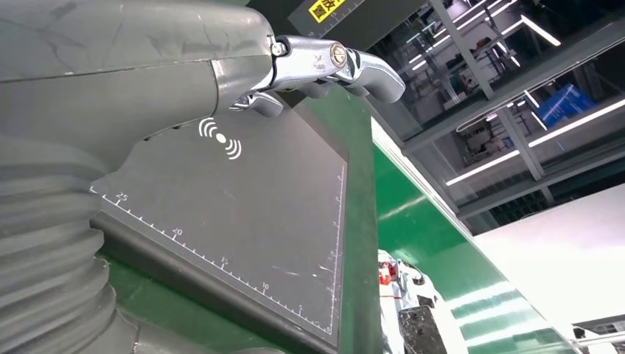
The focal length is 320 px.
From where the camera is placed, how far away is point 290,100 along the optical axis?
463 mm
